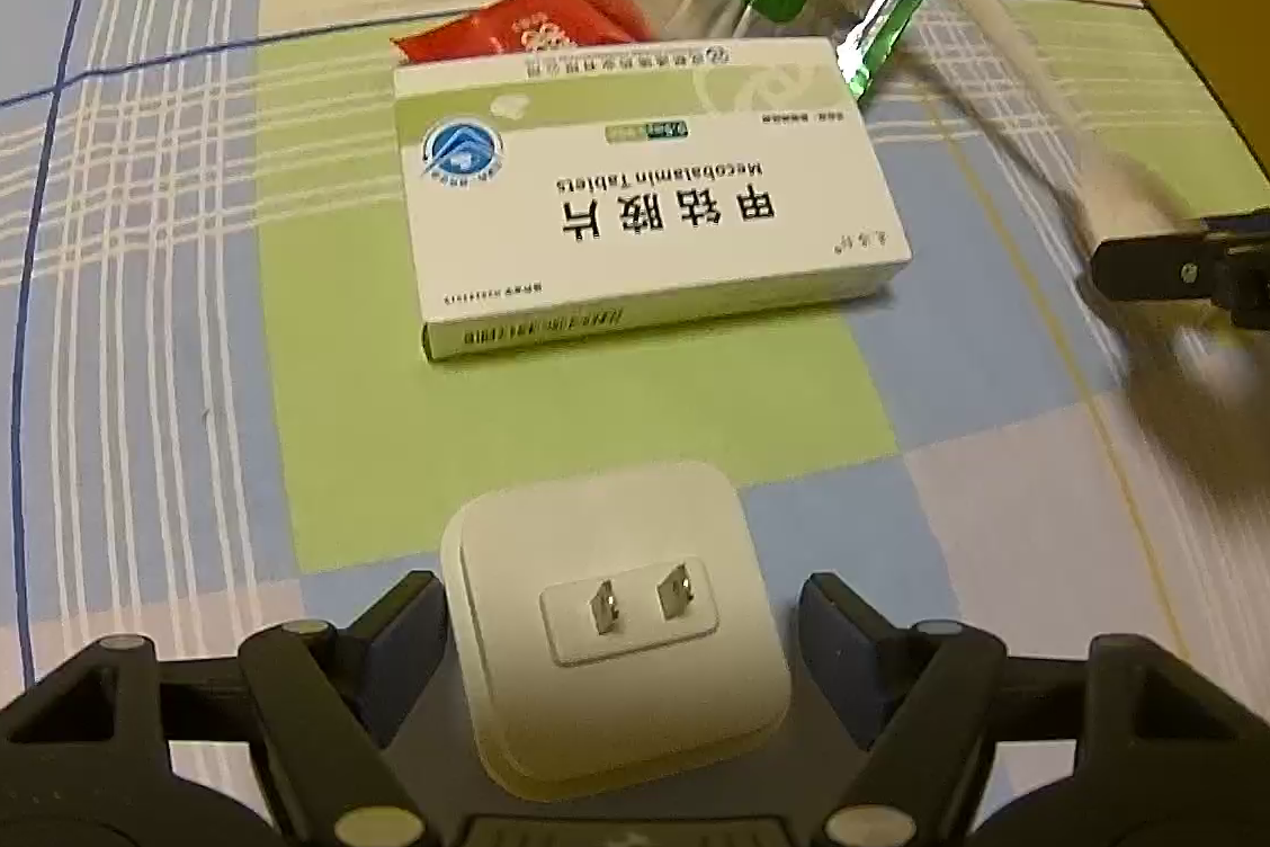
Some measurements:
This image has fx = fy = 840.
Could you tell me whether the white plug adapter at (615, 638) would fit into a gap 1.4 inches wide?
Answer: No
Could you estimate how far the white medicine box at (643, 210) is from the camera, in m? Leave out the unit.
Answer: 0.189
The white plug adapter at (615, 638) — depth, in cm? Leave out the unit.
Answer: 13.9
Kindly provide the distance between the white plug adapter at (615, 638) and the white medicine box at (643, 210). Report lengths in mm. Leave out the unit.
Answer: 97
